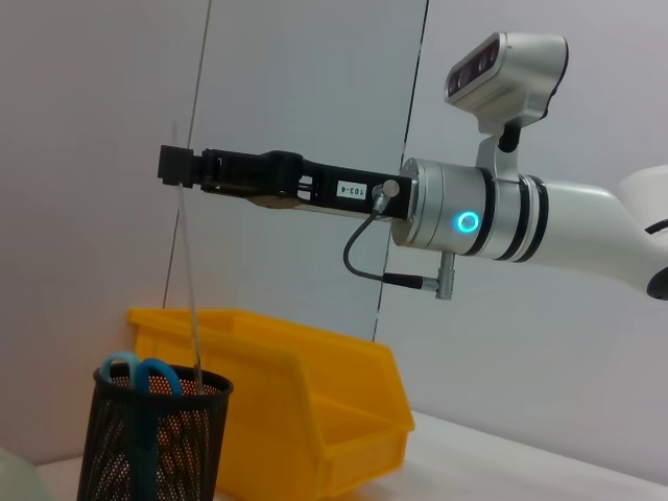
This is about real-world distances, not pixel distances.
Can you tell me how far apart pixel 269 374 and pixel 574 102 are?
562 millimetres

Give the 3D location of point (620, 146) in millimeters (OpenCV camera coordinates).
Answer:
(353, -129, 773)

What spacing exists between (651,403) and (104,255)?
61.8 cm

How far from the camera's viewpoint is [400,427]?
0.526 m

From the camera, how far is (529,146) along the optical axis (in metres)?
0.824

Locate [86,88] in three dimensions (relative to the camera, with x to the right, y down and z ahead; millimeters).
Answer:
(-182, -125, 485)

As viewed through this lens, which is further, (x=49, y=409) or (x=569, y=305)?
(x=569, y=305)

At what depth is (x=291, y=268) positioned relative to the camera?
72.9cm

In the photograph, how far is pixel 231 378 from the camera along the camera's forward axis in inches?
19.03

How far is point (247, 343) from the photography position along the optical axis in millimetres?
472

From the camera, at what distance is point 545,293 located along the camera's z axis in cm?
80.0

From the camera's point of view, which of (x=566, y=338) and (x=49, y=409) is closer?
(x=49, y=409)

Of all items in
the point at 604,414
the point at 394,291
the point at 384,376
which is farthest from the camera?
the point at 394,291

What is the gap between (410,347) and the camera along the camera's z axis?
880 mm

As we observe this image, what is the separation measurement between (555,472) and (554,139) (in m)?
0.401

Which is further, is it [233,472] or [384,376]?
[384,376]

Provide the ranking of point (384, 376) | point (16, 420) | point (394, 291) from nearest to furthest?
point (16, 420)
point (384, 376)
point (394, 291)

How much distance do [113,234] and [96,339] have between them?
0.287 feet

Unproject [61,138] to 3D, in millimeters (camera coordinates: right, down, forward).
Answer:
(-196, -85, 473)

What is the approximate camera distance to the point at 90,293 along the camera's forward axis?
51.2 centimetres

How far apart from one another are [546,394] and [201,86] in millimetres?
547

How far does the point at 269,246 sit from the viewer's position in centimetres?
69.1

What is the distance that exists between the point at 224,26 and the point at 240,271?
23.8 centimetres
